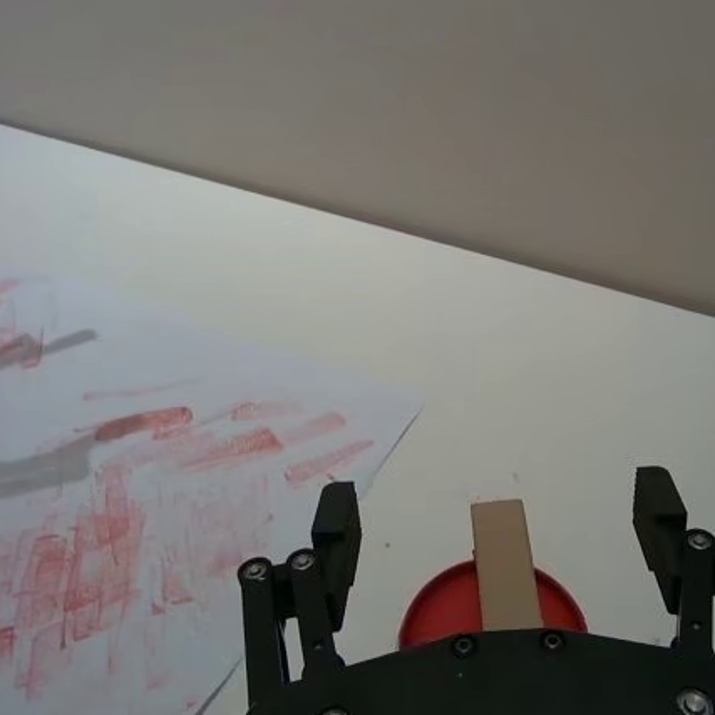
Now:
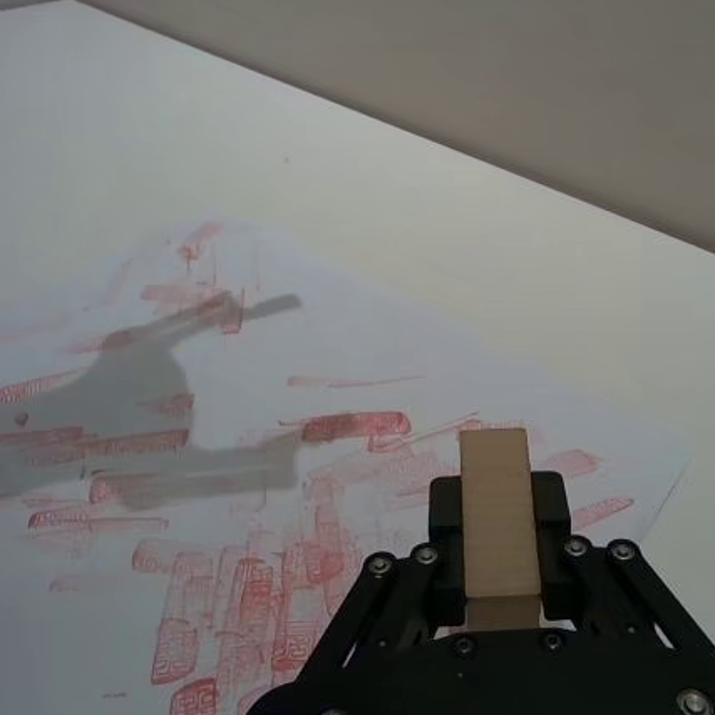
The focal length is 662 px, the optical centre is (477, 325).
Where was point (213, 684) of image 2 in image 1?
[11, 630]
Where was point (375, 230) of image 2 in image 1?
[168, 265]
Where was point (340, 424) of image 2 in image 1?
[130, 423]
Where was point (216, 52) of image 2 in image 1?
[14, 123]
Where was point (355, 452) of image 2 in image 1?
[142, 443]
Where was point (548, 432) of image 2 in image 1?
[309, 404]
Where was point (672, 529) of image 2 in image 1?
[405, 459]
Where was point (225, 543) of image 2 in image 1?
[23, 528]
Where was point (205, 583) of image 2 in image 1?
[5, 560]
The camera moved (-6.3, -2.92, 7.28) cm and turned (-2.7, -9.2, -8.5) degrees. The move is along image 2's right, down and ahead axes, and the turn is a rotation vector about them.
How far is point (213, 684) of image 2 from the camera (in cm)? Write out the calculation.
In image 1: (11, 630)
Lens distortion: small
Corrected for the turn = (11, 630) rotated by (2.7, 9.2, 8.5) degrees = (129, 510)
Disparity in y = 510 - 684 = -174 px
Pixels from centre = 510 - 325 = 185 px
Depth = (focal length * move down - pixels from centre * move ahead) / disparity = (662 * (-2.92) - 185 * 7.28) / (-174) = (-1933.04 - 1346.8) / (-174) = -3279.84 / (-174) = 18.8 cm
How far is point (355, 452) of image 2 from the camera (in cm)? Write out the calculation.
In image 1: (142, 443)
Lens distortion: small
Corrected for the turn = (142, 443) rotated by (2.7, 9.2, 8.5) degrees = (257, 365)
Disparity in x = 257 - 355 = -98 px
Pixels from centre = 257 - 477 = -220 px
Depth = (focal length * move right - pixels from centre * move ahead) / disparity = (662 * (-6.3) - (-220) * 7.28) / (-98) = (-4170.6 - (-1601.6)) / (-98) = -2569 / (-98) = 26.2 cm
